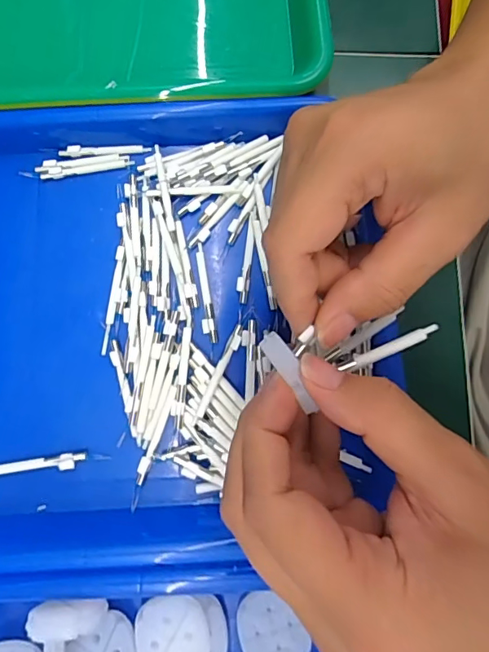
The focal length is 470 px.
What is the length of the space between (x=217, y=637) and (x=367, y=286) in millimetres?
201

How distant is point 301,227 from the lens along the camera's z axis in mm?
177

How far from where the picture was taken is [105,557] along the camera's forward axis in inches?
10.24

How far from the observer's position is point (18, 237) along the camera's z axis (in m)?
0.282

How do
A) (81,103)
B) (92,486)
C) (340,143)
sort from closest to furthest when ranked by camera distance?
(340,143) < (81,103) < (92,486)

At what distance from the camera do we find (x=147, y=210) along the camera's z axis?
27.9cm

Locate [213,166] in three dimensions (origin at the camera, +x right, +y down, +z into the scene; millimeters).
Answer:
(-21, -104, 279)

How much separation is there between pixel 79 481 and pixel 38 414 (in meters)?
0.044

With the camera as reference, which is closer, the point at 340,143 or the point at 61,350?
the point at 340,143

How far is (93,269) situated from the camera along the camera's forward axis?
28.4 centimetres

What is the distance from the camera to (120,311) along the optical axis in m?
0.280

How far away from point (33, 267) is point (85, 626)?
185 millimetres

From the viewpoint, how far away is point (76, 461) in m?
0.280

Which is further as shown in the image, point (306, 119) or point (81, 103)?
point (81, 103)

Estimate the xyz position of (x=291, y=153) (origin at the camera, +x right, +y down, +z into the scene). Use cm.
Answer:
(1.9, -7.7, 19.1)

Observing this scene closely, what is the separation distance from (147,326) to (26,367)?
0.078 m

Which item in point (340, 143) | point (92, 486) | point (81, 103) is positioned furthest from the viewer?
point (92, 486)

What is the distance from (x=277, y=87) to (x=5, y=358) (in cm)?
23.5

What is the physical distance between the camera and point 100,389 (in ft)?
0.929

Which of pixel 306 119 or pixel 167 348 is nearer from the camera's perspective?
pixel 306 119

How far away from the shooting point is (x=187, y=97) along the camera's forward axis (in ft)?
0.861

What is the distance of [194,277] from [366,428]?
13.7 cm

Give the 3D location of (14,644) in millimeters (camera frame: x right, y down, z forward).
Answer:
(-120, 152, 275)
